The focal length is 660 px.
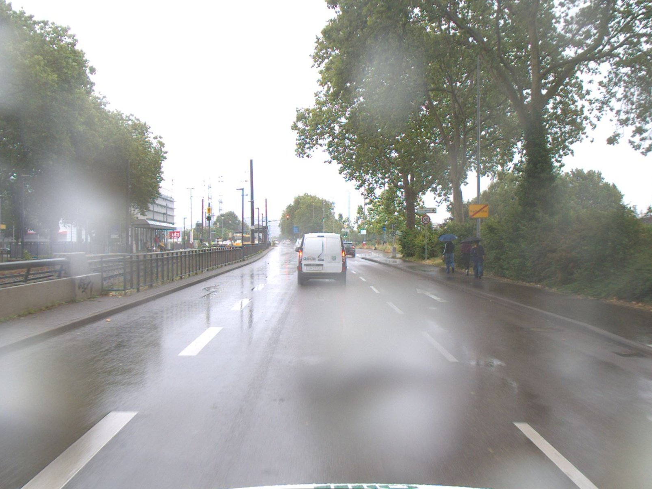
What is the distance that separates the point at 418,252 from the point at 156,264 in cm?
2802

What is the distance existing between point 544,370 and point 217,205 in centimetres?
3842

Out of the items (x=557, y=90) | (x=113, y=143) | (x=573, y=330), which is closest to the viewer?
(x=573, y=330)

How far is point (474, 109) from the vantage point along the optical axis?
109ft

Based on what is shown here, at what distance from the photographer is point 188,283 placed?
20.8 meters

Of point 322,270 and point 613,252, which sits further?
point 322,270

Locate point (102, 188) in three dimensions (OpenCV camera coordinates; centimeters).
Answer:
(-2706, -651, 7980)

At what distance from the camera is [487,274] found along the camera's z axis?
27544 millimetres

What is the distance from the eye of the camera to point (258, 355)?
24.5ft

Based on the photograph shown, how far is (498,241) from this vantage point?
25.9 meters

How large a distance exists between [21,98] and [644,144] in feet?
145

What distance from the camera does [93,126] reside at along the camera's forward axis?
63127 millimetres

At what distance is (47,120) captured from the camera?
154ft

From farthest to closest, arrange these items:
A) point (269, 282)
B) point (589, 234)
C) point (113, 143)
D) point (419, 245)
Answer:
point (113, 143), point (419, 245), point (269, 282), point (589, 234)

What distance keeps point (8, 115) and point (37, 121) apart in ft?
23.0

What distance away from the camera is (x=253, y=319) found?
1106cm

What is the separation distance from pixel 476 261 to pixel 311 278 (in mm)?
6750

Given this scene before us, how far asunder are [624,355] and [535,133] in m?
17.1

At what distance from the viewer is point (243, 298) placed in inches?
603

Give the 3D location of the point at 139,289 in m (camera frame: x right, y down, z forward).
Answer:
(-4.73, 1.08, 16.74)

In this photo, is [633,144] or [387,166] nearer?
[633,144]

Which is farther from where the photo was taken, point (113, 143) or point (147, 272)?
point (113, 143)

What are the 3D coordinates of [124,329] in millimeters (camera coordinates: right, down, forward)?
(-2919, 1171, 9546)
